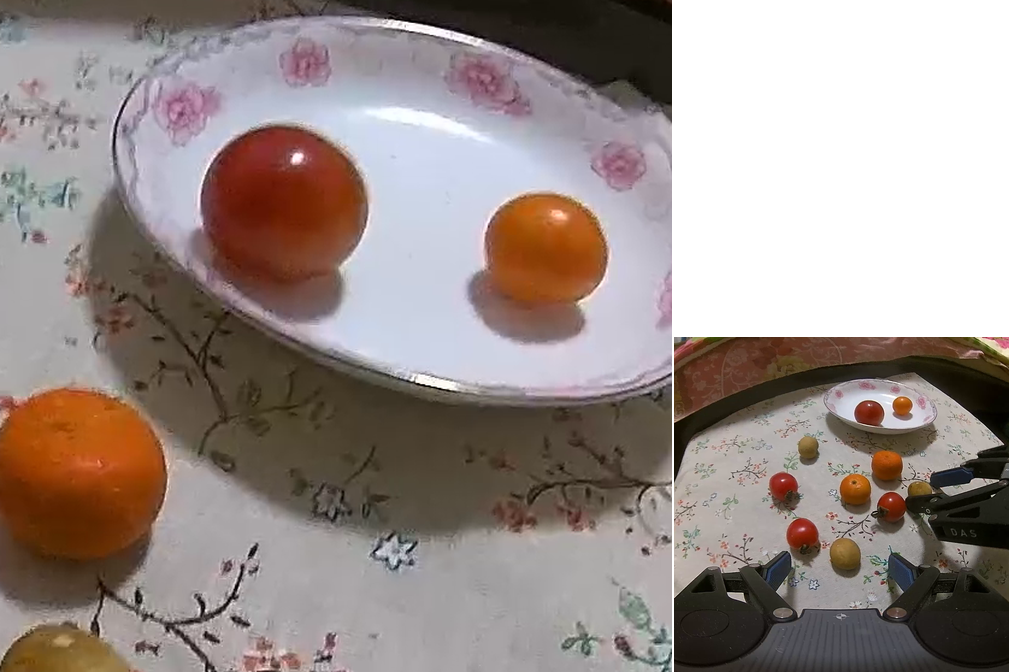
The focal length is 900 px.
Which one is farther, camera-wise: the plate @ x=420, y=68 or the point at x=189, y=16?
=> The point at x=189, y=16
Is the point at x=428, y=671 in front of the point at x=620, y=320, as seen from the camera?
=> Yes
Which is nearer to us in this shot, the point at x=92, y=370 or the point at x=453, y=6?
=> The point at x=92, y=370
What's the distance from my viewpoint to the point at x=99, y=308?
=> 234 millimetres
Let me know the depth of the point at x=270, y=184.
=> 220 millimetres
